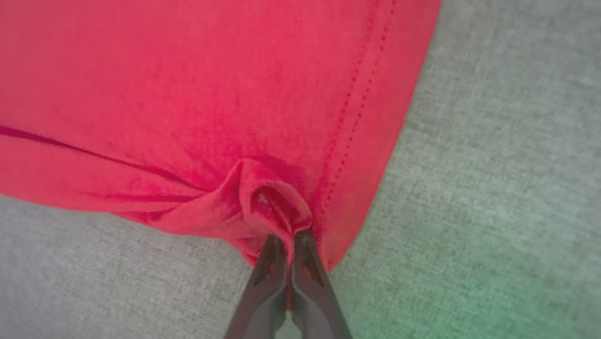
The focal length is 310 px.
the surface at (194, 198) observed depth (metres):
0.10
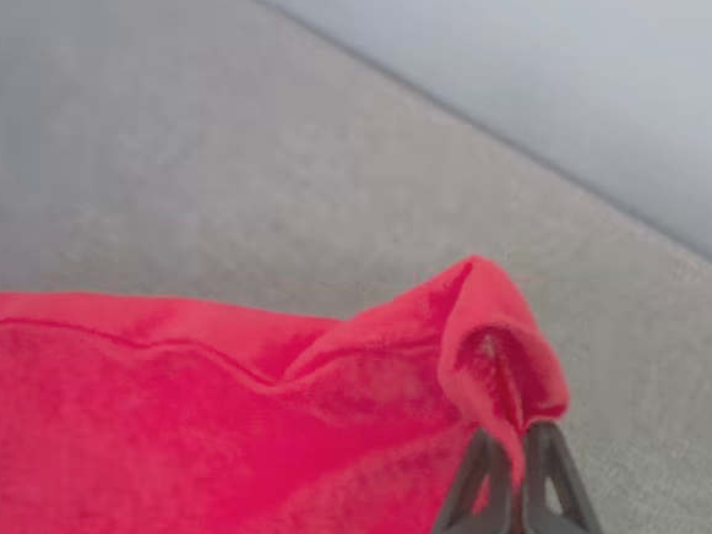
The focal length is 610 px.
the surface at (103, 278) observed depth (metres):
0.25
